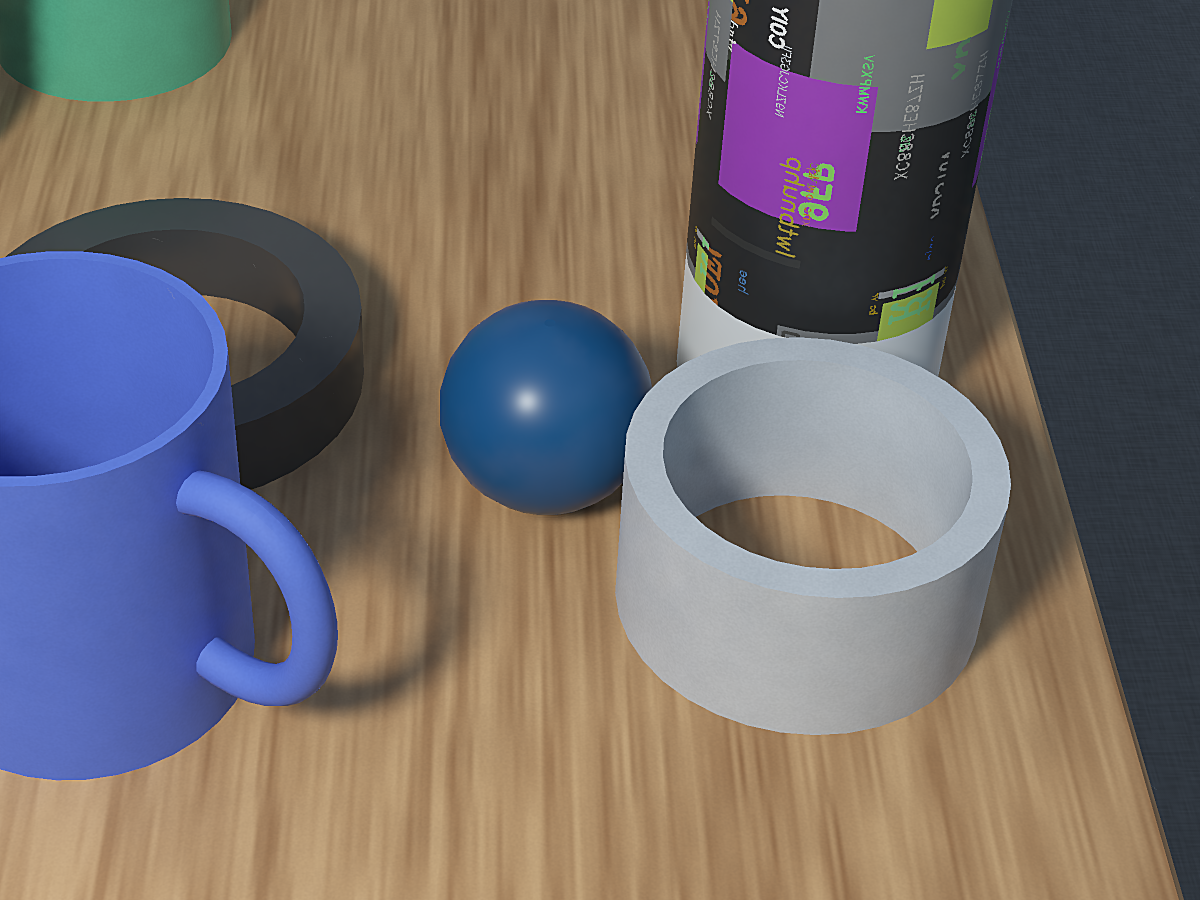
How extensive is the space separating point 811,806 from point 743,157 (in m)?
0.164

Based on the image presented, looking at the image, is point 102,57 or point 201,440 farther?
point 102,57

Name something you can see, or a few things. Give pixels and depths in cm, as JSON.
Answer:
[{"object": "mug", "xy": [131, 529], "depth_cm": 45.4}]

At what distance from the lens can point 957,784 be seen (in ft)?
1.671

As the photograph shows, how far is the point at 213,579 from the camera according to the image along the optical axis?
0.486m

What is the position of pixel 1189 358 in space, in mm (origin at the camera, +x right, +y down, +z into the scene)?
(449, -70, 1623)

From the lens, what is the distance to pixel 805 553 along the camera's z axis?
56.6 cm

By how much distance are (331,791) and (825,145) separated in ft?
0.649

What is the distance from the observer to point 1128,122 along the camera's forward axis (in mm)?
1865

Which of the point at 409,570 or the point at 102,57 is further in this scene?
the point at 102,57

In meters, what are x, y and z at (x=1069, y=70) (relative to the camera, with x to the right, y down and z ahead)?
(0.425, -0.343, 1.925)

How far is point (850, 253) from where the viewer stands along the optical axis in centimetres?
54.8

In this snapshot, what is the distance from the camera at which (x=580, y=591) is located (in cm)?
55.2

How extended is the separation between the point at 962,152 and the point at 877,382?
2.45 inches

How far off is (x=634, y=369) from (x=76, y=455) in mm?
142

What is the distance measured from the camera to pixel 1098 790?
1.673ft

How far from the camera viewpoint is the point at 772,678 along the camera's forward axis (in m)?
0.507

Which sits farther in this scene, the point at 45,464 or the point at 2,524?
the point at 45,464
